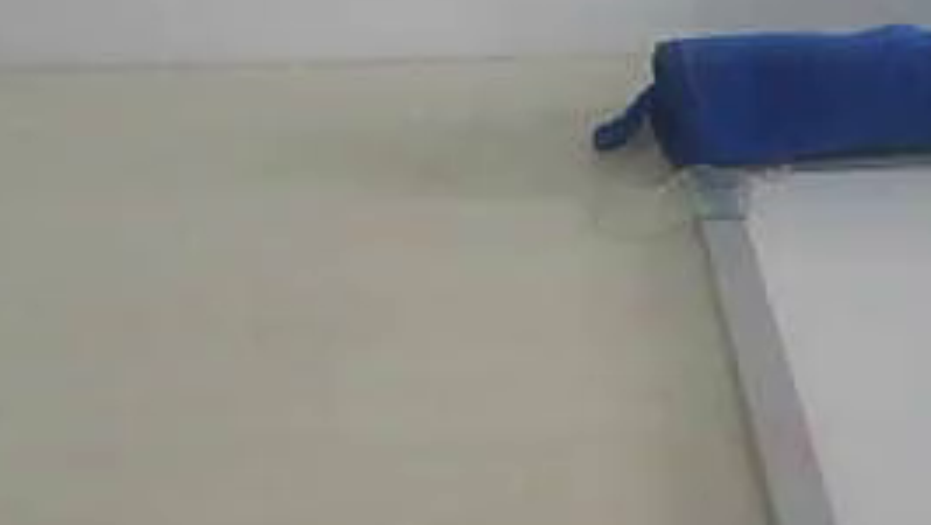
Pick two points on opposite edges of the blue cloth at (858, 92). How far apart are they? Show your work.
True size ≈ 3.8 cm
Opposite edges: (855, 37), (863, 152)
Apparent size = √((863 - 855)² + (152 - 37)²) = 115 px
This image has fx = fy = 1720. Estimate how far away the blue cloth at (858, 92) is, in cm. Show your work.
Depth = focal length × true size / apparent size = 1720 × 3.8 / 115 = 56.8 cm
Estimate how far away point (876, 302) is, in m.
0.515
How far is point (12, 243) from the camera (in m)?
0.547
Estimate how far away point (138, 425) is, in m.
0.464
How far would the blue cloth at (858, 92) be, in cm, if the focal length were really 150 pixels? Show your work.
Depth = focal length × true size / apparent size = 150 × 3.8 / 115 = 5.0 cm
